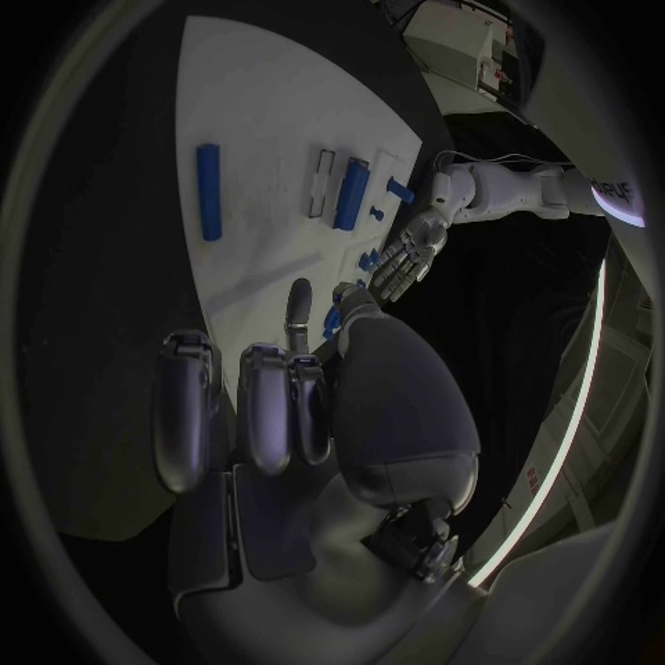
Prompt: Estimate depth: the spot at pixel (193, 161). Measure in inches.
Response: 3.2 inches

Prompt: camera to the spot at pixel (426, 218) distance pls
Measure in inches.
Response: 13.5 inches

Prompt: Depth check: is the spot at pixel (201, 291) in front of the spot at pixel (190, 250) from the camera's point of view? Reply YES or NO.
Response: NO

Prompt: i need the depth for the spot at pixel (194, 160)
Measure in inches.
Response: 3.2 inches

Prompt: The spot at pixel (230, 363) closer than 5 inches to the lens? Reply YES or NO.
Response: NO

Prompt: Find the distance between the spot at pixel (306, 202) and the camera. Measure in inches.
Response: 6.9 inches

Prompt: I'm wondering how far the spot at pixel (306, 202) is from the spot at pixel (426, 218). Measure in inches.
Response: 11.8 inches

